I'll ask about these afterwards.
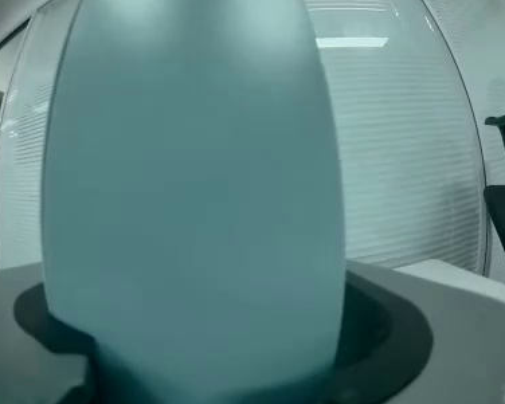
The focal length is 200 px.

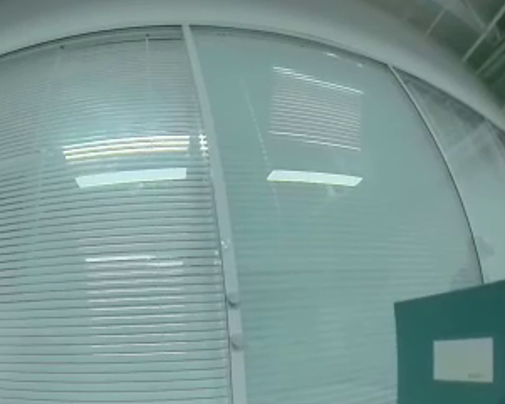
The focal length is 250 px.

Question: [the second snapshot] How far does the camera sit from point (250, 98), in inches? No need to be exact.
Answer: 38 inches

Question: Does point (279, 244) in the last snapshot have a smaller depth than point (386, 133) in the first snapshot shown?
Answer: no

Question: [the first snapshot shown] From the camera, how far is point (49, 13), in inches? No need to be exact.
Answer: 20 inches

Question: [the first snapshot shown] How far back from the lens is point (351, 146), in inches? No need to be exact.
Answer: 21 inches

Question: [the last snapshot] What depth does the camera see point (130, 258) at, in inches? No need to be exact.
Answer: 21 inches

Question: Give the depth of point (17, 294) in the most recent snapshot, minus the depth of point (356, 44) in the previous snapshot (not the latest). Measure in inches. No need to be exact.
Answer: -4 inches

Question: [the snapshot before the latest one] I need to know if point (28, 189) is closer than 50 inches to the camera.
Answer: yes

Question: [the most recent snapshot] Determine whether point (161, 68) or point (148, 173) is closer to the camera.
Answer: point (148, 173)

